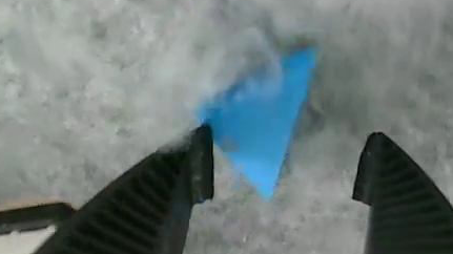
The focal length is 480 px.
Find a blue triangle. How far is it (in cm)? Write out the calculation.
Location: (252, 118)
Opposite edges: (214, 98), (294, 125)
Apparent size = sqrt((294 - 214)^2 + (125 - 98)^2) = 84 px
Physical size: about 2.3 cm
Distance = focal length * physical size / apparent size = 480 * 2.3 / 84 = 13.1 cm
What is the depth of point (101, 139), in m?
0.143
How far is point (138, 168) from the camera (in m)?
0.107
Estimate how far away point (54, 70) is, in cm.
13.0
